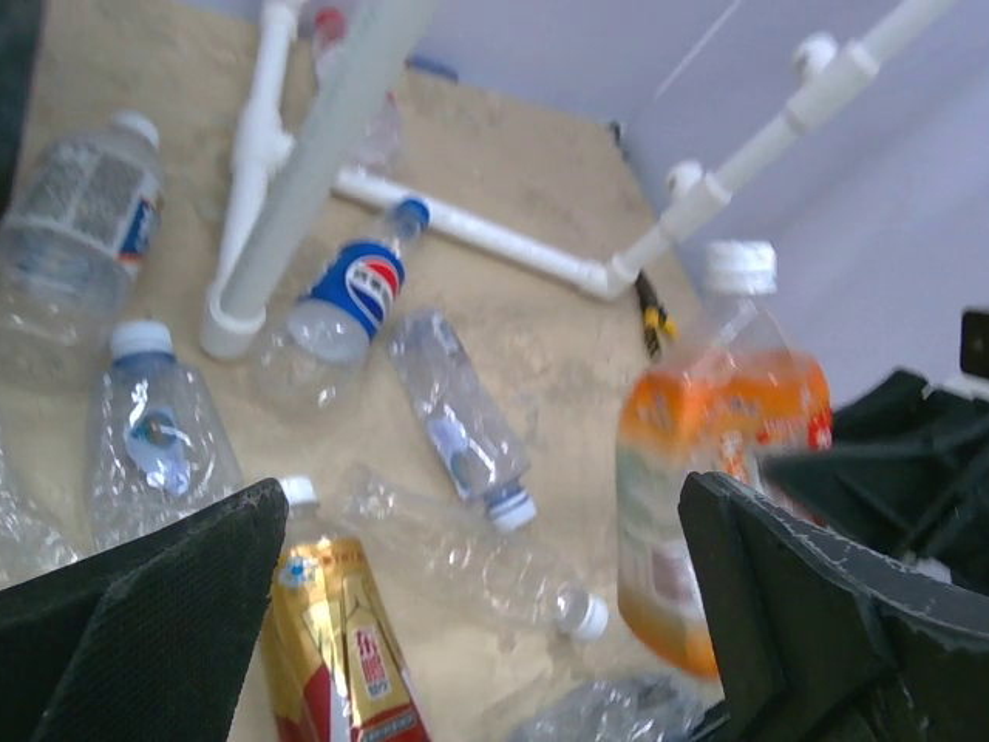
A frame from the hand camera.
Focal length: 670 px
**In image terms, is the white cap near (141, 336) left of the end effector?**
Yes.

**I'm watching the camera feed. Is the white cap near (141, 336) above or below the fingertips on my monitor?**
Above.

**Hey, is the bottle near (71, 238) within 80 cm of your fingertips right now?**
Yes.

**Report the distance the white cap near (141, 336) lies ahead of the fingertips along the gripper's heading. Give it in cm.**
18.9 cm.

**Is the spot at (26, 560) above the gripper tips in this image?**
No.

